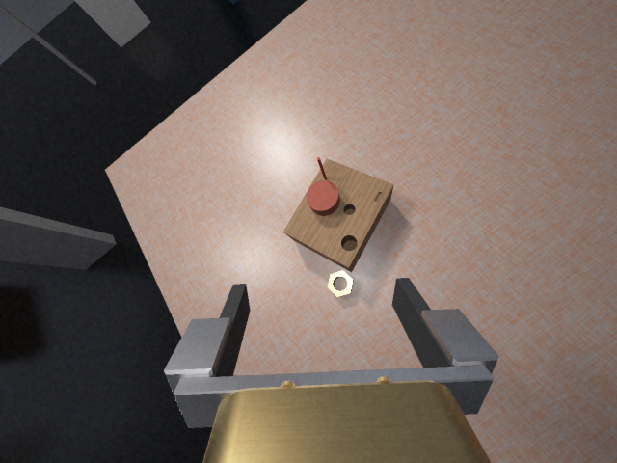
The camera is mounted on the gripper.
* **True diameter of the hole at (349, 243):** 2.5 cm
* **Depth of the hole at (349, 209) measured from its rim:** 2.2 cm
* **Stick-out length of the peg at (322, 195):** 2.4 cm
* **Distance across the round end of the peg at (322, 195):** 5.1 cm
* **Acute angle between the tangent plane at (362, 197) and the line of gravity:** 90°
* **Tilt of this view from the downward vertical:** 21°
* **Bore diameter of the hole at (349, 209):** 1.9 cm
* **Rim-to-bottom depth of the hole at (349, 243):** 3.4 cm
